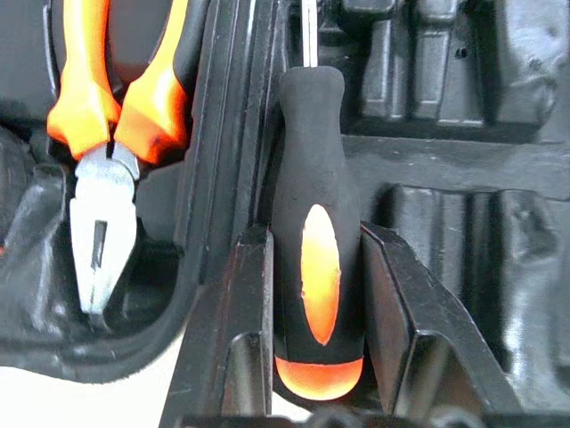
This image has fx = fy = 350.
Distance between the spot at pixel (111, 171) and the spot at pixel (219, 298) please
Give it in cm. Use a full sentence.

In the real scene, the spot at pixel (111, 171) and the spot at pixel (219, 298) are separated by 6.4 cm, point to point.

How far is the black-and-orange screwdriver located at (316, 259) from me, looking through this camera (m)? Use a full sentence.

The distance between the lens and the black-and-orange screwdriver located at (316, 259) is 0.078 m.

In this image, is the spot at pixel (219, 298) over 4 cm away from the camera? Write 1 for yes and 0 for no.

1

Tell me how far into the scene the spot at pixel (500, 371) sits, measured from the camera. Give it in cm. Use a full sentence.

The spot at pixel (500, 371) has a depth from the camera of 5.2 cm.

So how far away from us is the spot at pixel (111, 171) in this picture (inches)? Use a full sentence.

Along the camera's viewing axis, the spot at pixel (111, 171) is 4.2 in out.

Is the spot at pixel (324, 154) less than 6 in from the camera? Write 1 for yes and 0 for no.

1

